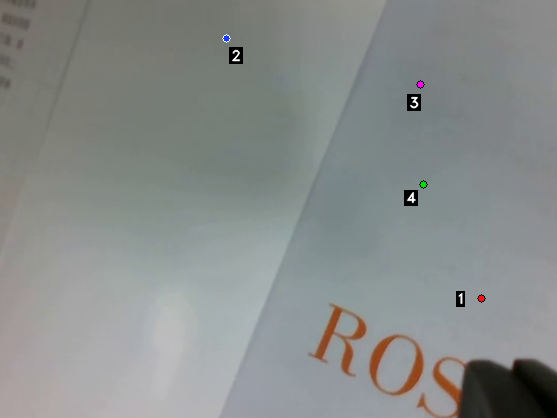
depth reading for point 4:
0.19m.
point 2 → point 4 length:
0.09m.
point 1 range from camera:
0.18m.
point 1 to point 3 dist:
0.06m.
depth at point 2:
0.22m.
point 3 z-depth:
0.19m.
